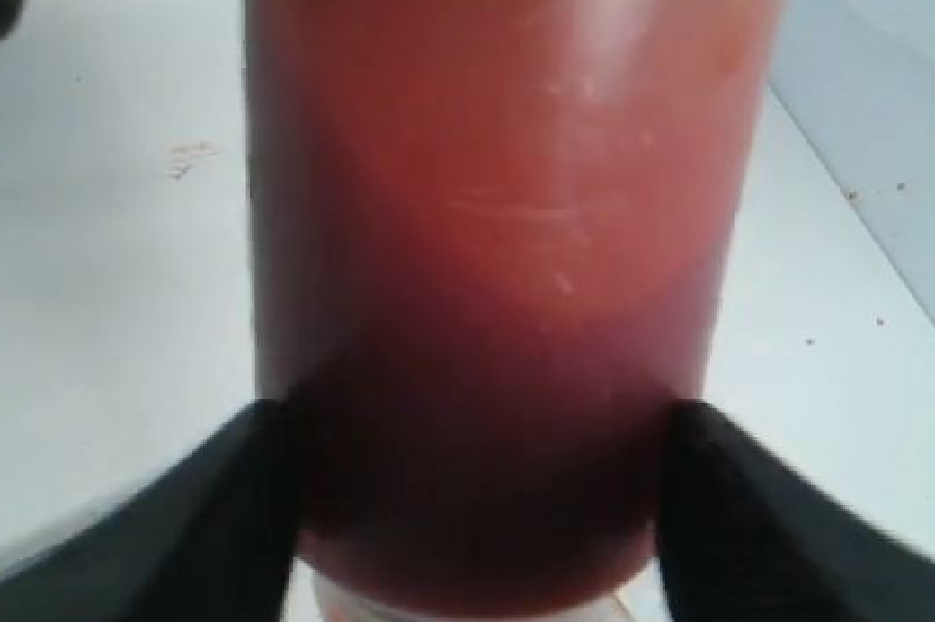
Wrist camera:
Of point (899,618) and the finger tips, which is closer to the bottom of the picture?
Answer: point (899,618)
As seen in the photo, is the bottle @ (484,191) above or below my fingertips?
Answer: above
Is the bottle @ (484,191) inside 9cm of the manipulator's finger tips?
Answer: yes
